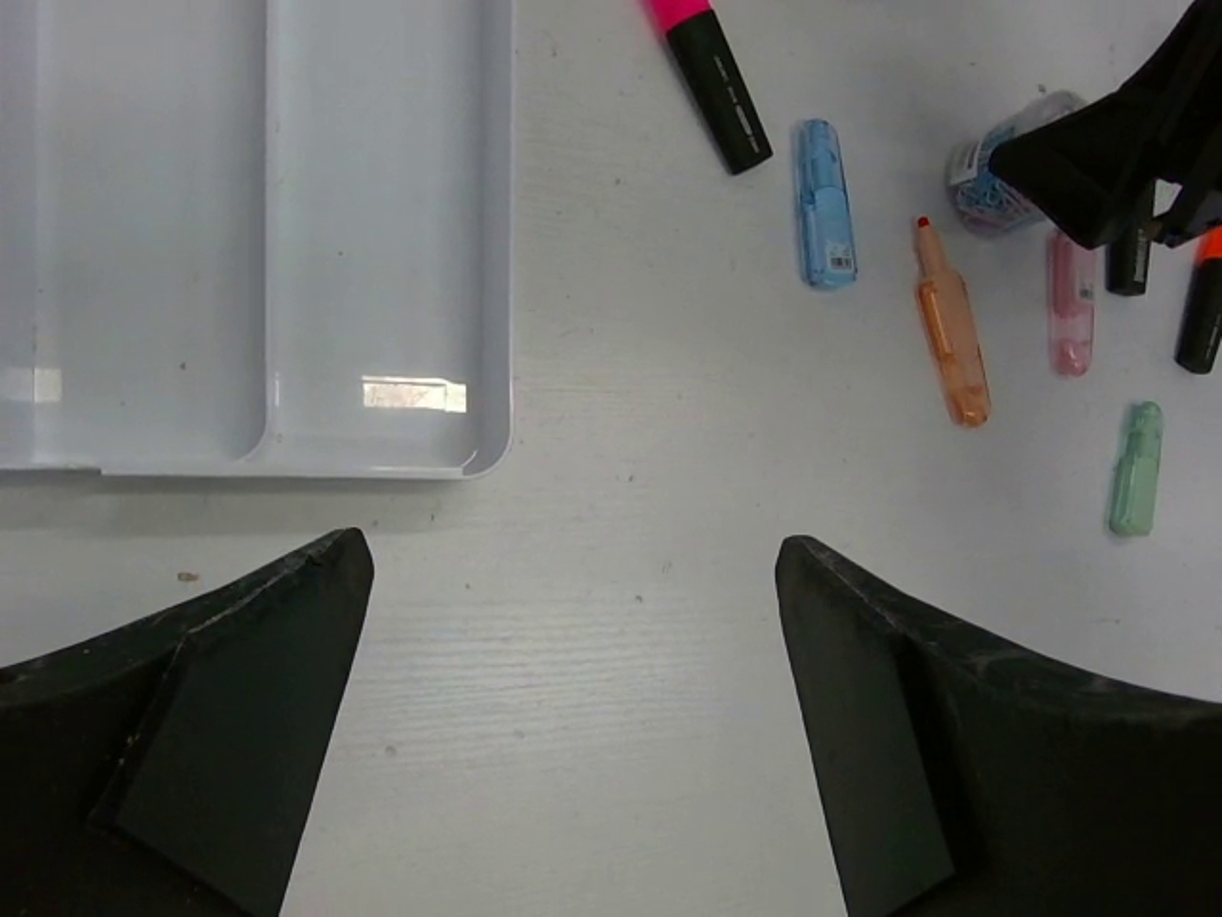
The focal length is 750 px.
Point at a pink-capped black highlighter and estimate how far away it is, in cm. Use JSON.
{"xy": [707, 79], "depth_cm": 35.1}
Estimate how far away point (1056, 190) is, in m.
0.352
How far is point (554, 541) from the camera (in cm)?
33.3
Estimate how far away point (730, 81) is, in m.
0.353
